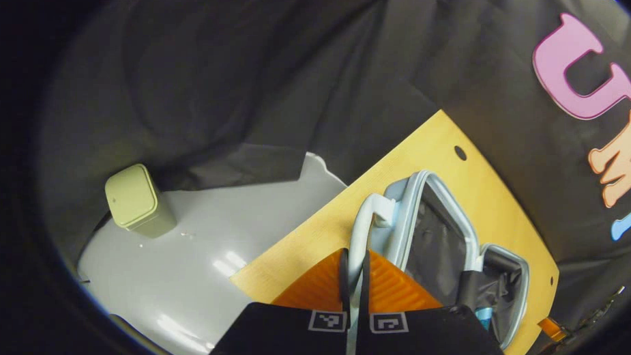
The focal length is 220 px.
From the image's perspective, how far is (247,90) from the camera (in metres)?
0.54

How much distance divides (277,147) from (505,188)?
35.36 inches

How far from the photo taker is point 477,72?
0.44 m

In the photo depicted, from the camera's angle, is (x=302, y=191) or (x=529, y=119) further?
(x=302, y=191)

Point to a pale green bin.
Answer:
(133, 201)

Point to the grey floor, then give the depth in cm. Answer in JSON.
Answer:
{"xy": [217, 235], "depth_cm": 81.4}

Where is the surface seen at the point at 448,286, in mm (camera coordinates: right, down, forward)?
(182, 188, 239)

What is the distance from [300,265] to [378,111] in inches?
28.12

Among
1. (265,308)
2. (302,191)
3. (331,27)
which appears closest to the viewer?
(265,308)

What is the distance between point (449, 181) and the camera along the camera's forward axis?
45.0cm

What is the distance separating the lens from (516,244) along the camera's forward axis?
1.392 ft

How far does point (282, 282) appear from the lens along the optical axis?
22.3 centimetres

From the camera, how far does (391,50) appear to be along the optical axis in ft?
1.86

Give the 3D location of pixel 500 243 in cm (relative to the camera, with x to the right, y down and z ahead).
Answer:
(47.7, 21.7, 40.4)

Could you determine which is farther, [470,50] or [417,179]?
[470,50]

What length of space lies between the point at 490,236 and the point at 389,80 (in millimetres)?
649

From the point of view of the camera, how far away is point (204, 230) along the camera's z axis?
2.641 feet

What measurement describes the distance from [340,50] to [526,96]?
23.78 inches

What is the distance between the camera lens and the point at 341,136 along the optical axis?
962 millimetres
